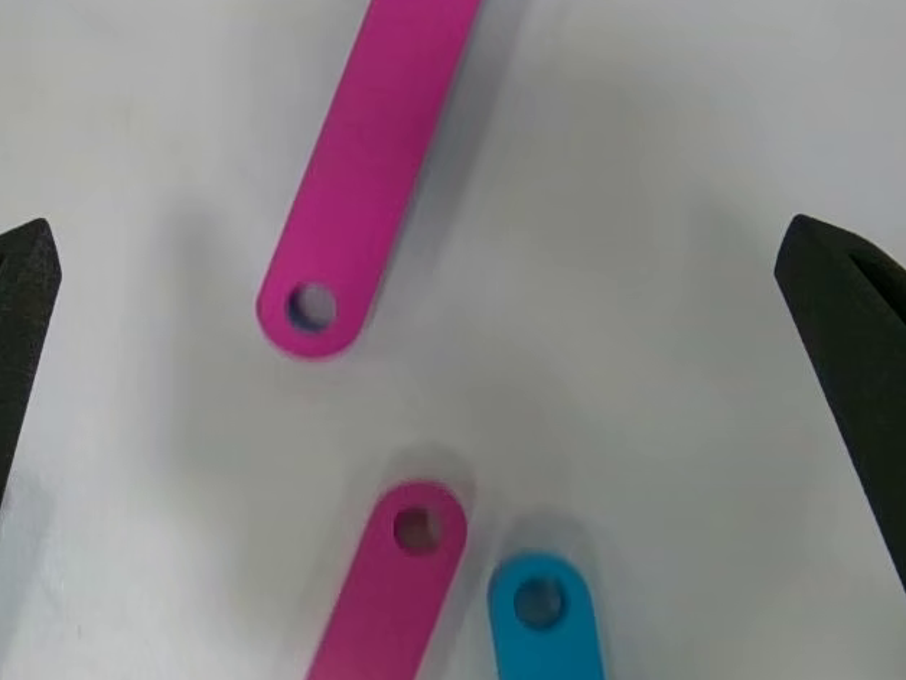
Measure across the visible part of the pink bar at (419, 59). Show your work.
Actual size ≈ 2.0 cm
Edge pixels: (357, 36), (455, 72)
Apparent size = sqrt((455 - 357)^2 + (72 - 36)^2) = 104 px
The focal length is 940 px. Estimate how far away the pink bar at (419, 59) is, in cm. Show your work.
Distance = focal length * actual size / apparent size = 940 * 2.0 / 104 = 18.1 cm
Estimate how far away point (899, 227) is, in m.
0.18
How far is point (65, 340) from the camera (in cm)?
18.2
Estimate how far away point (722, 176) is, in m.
0.19
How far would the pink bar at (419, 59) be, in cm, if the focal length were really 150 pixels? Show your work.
Distance = focal length * actual size / apparent size = 150 * 2.0 / 104 = 2.9 cm
